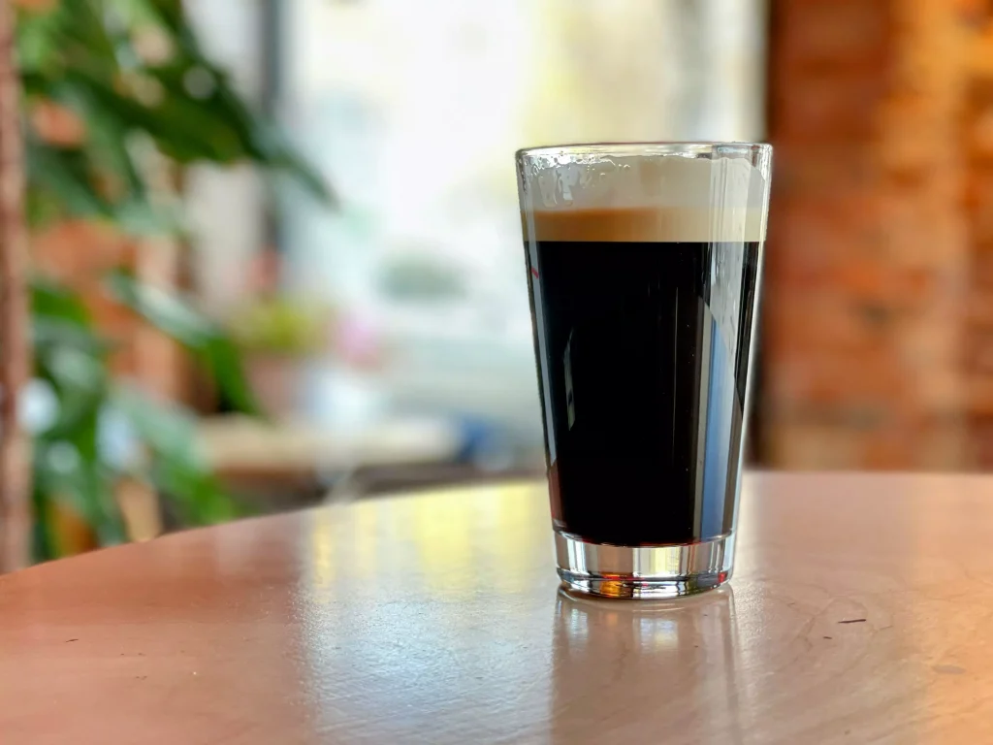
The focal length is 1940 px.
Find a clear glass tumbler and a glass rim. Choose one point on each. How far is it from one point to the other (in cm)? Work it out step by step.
Clear glass tumbler: at (645, 353), depth ≈ 67.8 cm
Glass rim: at (648, 148), depth ≈ 66.6 cm
Difference across the image ≈ 7.0 cm
Depth difference = 67.8 - 66.6 = 1.2 cm
Distance = √(difference across the image² + depth difference²) = √(7.0² + 1.2²) = 7.1 cm
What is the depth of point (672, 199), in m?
0.667
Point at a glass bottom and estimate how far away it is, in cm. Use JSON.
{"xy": [643, 567], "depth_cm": 67.1}
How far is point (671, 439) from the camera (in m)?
0.682
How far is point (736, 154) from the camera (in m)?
0.676
